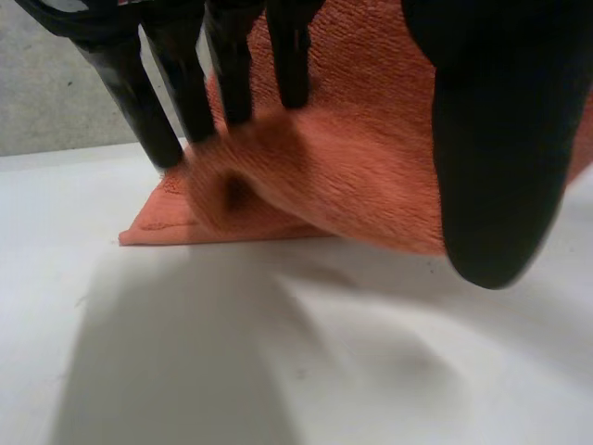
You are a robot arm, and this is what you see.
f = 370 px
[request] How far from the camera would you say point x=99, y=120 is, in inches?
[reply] 23.4 inches
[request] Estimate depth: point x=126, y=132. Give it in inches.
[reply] 24.1 inches
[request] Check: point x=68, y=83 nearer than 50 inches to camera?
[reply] Yes
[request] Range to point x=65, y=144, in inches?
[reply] 23.0 inches
